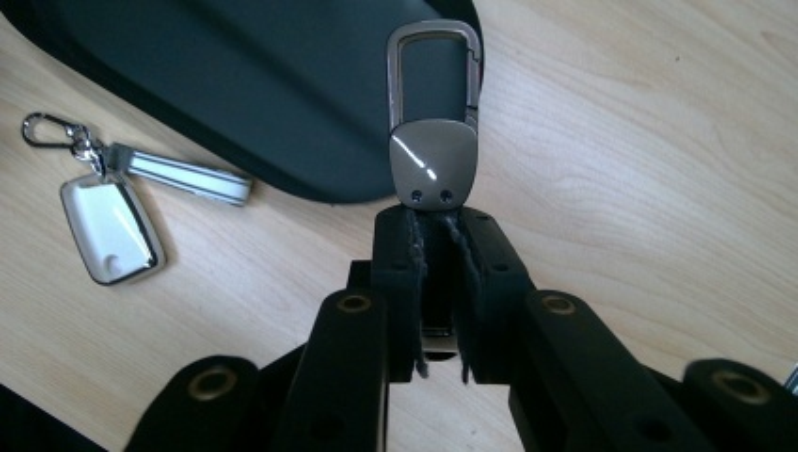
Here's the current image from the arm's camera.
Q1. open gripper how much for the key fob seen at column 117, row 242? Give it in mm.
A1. 42 millimeters.

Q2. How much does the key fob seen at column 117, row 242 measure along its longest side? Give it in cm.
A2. 6.5 centimeters.

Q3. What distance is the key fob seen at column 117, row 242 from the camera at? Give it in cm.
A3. 23.6 centimeters.

